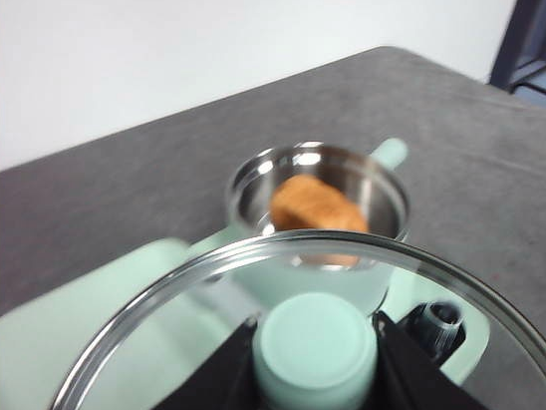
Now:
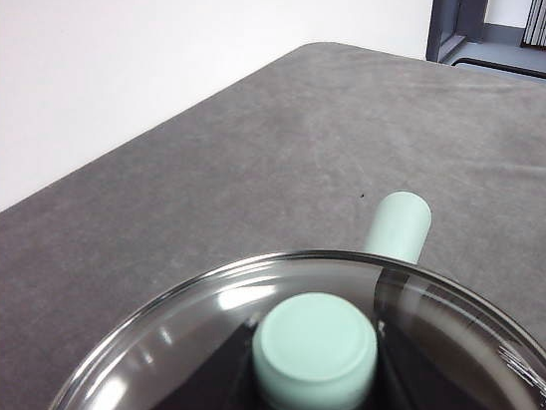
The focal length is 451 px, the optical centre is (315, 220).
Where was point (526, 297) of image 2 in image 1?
[464, 227]
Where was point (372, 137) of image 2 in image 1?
[406, 121]
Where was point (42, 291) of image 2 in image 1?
[188, 162]
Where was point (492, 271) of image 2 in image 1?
[450, 211]
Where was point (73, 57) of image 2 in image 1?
[226, 29]
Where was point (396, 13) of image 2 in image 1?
[464, 33]
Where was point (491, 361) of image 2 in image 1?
[396, 194]
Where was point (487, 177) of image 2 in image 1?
[474, 161]
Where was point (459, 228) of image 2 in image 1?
[441, 185]
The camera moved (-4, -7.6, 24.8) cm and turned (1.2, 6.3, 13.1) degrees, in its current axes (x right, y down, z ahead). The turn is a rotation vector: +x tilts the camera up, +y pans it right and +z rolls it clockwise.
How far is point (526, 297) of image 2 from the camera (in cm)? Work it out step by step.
Same point in image 1: (464, 227)
Lens distortion: small
With the camera's turn undone = (464, 227) rotated by (-1.2, -6.3, -13.1) degrees = (410, 209)
Parallax in x = 410 - 526 = -116 px
Pixels from centre = 410 - 315 = 95 px
Depth = (focal length × move right - pixels from centre × move ahead) / parallax = (451 × (-4) - 95 × 24.8) / (-116) = (-1804 - 2356) / (-116) = -4160 / (-116) = 35.9 cm
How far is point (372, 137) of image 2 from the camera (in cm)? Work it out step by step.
Same point in image 1: (406, 121)
Lens distortion: small
With the camera's turn undone = (406, 121) rotated by (-1.2, -6.3, -13.1) degrees = (332, 120)
Parallax in x = 332 - 372 = -40 px
Pixels from centre = 332 - 315 = 17 px
Depth = (focal length × move right - pixels from centre × move ahead) / parallax = (451 × (-4) - 17 × 24.8) / (-40) = (-1804 - 421.6) / (-40) = -2225.6 / (-40) = 55.6 cm
